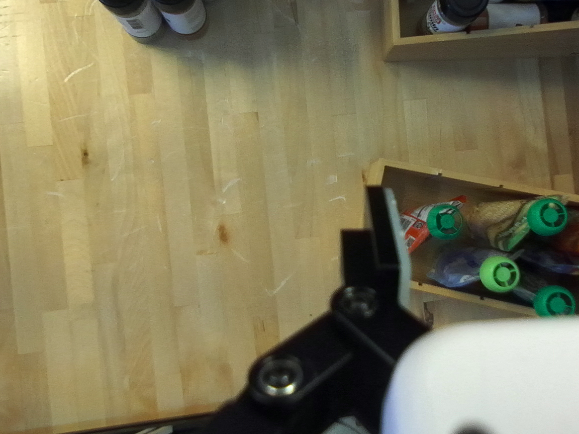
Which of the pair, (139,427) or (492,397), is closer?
(492,397)

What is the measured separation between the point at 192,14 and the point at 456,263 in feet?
1.232

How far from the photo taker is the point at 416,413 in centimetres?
7.8

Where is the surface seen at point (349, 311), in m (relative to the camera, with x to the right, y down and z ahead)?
(0.013, 0.020, 0.112)

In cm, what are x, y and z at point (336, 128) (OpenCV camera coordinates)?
(5.5, -10.2, 59.7)

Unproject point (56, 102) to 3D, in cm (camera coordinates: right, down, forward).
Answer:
(-25.6, -12.7, 59.2)

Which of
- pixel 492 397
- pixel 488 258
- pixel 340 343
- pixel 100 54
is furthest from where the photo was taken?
pixel 100 54

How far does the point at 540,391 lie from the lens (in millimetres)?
76

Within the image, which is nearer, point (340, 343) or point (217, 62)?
point (340, 343)

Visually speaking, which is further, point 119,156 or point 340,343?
point 119,156

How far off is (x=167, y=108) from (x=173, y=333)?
0.829 feet

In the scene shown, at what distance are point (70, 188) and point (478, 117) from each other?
0.472m

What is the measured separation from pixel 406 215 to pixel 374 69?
174mm

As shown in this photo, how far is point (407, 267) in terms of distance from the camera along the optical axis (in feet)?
0.413

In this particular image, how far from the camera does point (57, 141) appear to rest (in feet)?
1.947

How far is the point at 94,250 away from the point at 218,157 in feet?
0.560

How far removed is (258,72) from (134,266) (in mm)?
259

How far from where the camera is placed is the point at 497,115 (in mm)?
598

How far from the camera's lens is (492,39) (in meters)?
0.521

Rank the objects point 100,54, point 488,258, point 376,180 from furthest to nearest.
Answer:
point 100,54 → point 376,180 → point 488,258

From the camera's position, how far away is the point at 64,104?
0.593 m

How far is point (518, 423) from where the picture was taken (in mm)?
71

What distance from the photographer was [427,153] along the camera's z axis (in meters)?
0.598
